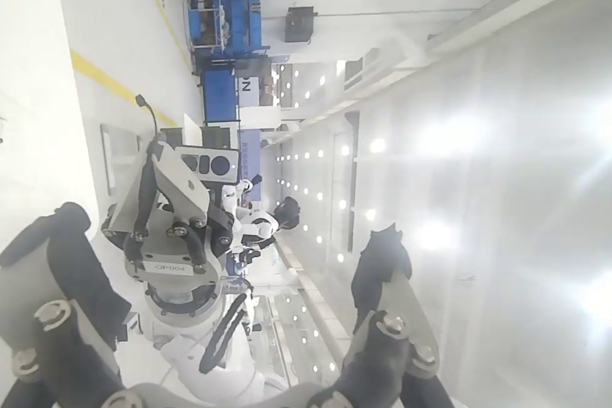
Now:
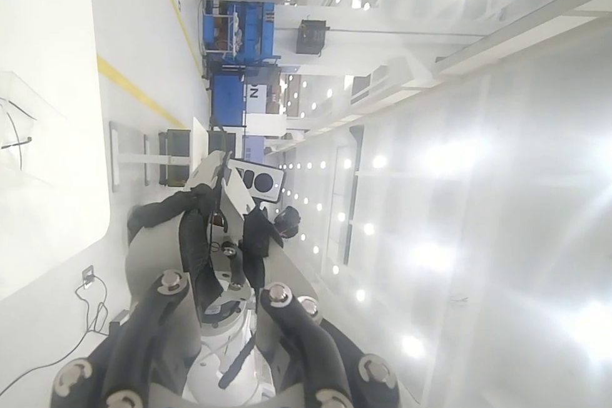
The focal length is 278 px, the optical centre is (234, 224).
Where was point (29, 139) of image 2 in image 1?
[0, 140]
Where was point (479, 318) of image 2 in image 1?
[486, 296]
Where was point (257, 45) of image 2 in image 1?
[245, 37]
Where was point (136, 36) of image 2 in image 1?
[120, 36]
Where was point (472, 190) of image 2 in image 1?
[473, 168]
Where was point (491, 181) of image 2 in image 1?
[491, 157]
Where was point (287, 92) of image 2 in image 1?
[279, 83]
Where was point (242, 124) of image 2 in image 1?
[236, 118]
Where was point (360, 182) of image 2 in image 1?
[359, 168]
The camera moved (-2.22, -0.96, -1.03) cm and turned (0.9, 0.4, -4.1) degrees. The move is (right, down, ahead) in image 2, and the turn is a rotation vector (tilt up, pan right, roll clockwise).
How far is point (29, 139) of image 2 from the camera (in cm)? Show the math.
Same point in image 1: (0, 140)
Lens distortion: small
Corrected for the turn = (0, 140) rotated by (-0.9, -0.4, 4.1) degrees = (4, 128)
Disparity in x = 4 − 29 = -25 px
Pixels from centre = 4 − 234 = -230 px
Depth = (focal length × move right − pixels from centre × move ahead) ÷ disparity = (278 × (-2.22) − (-230) × (-1.03)) ÷ (-25) = (-617.16 − 236.9) ÷ (-25) = -854.06 ÷ (-25) = 34.2 cm
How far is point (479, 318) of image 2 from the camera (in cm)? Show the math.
Same point in image 1: (486, 296)
Lens distortion: small
Corrected for the turn = (486, 296) rotated by (-0.9, -0.4, 4.1) degrees = (478, 318)
Disparity in x = 478 − 479 = -1 px, too small to triangulate
Estimated depth ≈ 395.7 cm
